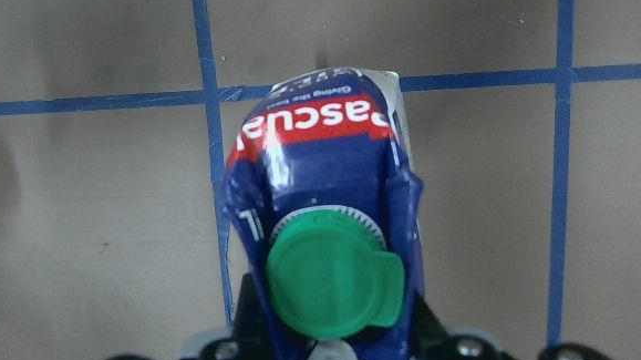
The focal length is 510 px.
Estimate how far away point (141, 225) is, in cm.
38.9
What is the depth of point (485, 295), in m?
0.375
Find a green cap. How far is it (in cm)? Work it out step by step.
Location: (334, 281)
Edges: (267, 274), (404, 274)
Size in the image = 404 - 267 = 137 px
Physical size ≈ 3.4 cm
Distance from the camera = focal length × physical size / size in the image = 510 × 3.4 / 137 = 12.7 cm
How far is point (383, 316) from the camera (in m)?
0.126
